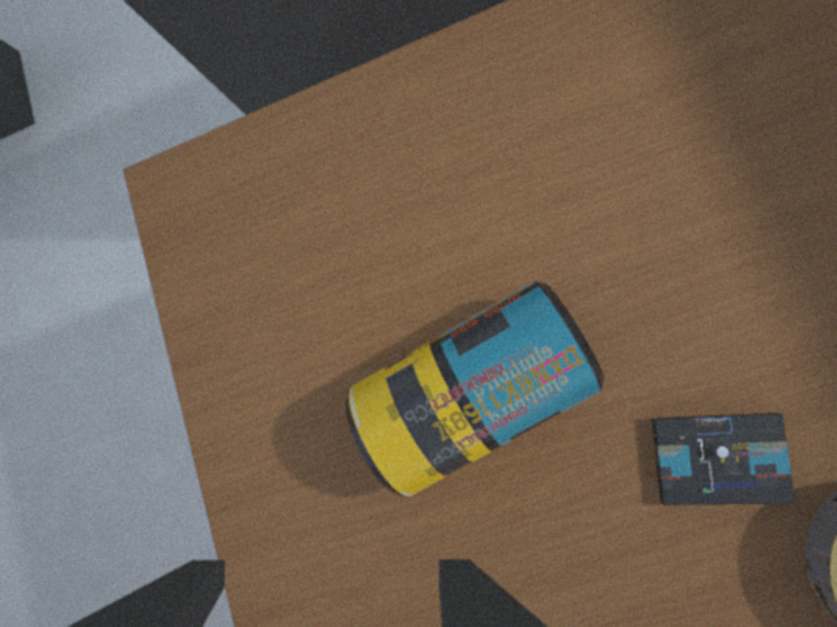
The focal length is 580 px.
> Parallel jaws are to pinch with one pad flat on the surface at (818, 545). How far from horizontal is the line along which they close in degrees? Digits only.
0
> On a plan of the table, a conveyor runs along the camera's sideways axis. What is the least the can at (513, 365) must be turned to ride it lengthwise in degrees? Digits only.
29
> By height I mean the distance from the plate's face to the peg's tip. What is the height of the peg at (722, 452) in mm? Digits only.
8
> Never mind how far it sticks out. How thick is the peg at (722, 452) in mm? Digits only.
5
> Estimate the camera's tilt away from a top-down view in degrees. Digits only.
14
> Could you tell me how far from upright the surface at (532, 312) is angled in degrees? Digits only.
61
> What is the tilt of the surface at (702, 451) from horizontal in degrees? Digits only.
0
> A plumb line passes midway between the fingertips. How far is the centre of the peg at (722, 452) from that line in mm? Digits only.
143
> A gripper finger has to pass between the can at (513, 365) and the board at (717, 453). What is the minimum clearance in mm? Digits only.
37
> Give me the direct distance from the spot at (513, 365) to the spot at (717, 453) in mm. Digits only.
119
